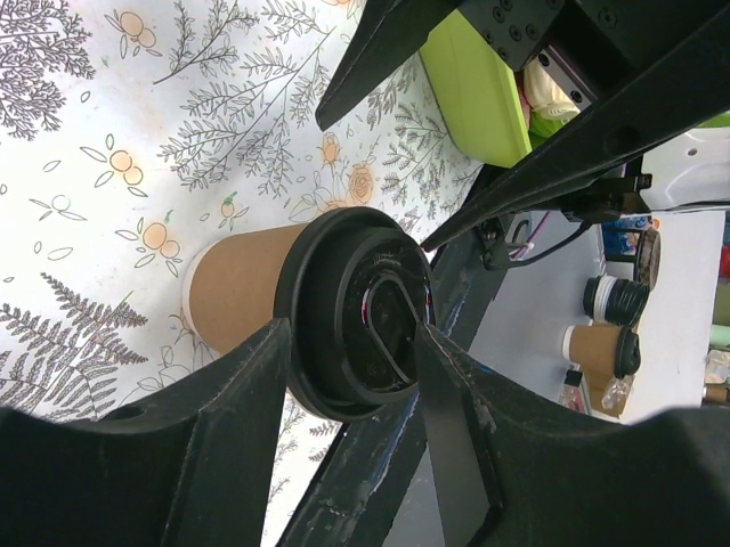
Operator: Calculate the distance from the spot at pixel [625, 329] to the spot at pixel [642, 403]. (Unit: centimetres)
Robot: 179.3 cm.
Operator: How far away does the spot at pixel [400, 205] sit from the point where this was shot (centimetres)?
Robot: 36.7 cm.
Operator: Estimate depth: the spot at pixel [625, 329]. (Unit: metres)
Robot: 0.731 m.
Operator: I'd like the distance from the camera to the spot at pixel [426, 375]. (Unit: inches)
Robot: 4.9 in.
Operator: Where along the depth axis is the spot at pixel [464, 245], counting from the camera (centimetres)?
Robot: 46.0 cm.
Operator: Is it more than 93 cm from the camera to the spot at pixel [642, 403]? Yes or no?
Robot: Yes.
